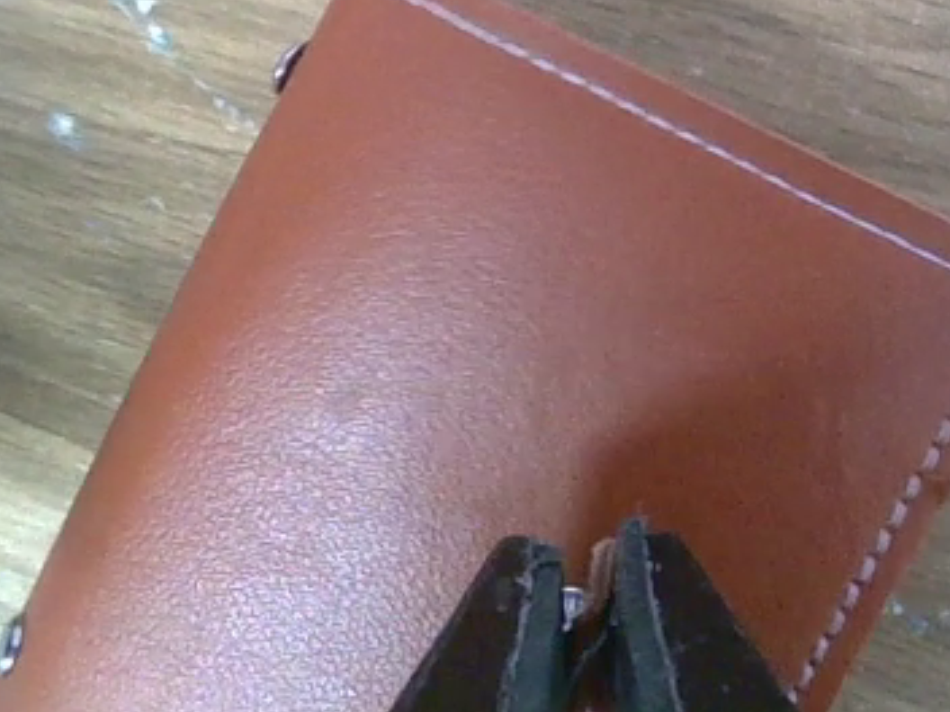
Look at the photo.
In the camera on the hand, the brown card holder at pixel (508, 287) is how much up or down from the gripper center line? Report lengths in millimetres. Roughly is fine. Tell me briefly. The brown card holder is 23mm up.
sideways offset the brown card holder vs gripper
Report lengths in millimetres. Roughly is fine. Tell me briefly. Roughly 8mm to the left for the brown card holder.
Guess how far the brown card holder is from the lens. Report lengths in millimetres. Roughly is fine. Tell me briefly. The depth is 100mm.
